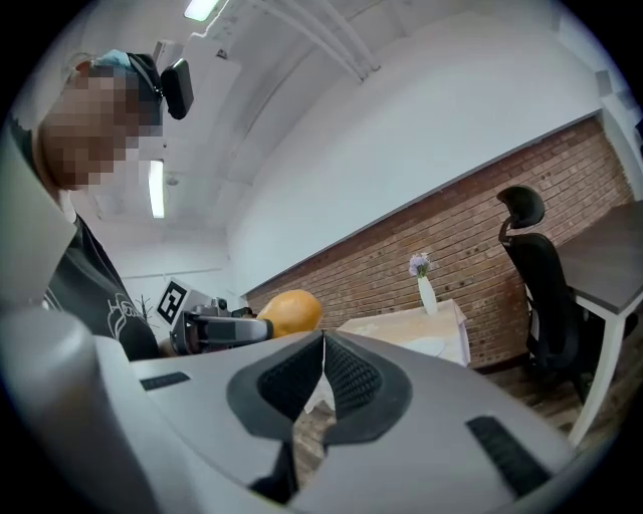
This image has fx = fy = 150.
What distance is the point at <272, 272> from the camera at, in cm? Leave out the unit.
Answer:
205.6
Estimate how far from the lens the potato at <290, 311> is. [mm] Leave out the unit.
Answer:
176
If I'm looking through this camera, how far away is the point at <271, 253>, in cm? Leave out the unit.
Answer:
203.6
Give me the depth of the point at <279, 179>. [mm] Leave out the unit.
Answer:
1853
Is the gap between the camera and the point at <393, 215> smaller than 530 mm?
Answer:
No.
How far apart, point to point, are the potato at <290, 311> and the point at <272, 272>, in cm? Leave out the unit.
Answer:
199.9
